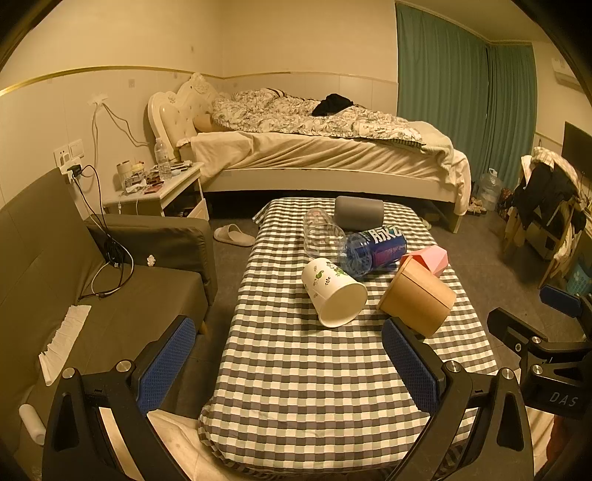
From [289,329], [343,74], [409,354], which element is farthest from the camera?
[343,74]

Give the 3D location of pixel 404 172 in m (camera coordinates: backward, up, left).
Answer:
(-1.208, 0.500, -0.721)

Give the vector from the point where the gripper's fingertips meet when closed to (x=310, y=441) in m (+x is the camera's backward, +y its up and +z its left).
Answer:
(-0.042, -0.157, -0.024)

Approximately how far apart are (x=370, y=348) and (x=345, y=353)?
0.113 feet

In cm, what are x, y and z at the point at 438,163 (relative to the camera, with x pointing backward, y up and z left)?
(-112.1, 56.7, -94.7)

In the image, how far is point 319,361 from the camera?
25.2cm

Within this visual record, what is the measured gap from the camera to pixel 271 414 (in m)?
0.20

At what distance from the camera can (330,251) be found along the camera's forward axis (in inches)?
16.56

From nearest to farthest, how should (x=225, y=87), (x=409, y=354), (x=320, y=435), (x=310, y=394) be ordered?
(x=409, y=354)
(x=320, y=435)
(x=310, y=394)
(x=225, y=87)

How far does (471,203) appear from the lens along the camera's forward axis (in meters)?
1.72

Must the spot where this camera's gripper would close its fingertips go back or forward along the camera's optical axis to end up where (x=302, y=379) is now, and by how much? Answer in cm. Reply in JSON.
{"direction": "forward", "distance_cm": 10.3}

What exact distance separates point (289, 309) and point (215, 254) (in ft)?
3.29

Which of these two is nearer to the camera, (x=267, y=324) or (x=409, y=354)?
(x=409, y=354)

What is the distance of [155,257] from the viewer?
0.70 meters

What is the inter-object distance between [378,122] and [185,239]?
59.18 inches

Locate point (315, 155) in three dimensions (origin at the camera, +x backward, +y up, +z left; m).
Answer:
(-1.207, 0.556, -0.156)

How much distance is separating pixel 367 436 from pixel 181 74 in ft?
7.13

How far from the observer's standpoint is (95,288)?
591 mm

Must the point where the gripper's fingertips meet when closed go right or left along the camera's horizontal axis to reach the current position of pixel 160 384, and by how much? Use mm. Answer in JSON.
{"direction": "left", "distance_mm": 50}

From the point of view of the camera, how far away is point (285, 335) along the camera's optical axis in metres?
0.28

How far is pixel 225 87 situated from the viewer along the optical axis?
214.1cm

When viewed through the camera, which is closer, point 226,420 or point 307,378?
point 226,420

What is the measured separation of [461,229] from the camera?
57.40 inches

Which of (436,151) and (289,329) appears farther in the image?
(436,151)

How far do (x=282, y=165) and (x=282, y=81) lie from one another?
1.71 metres

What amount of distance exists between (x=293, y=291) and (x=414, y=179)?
4.169ft

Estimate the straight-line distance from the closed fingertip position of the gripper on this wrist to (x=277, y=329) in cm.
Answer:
17.4
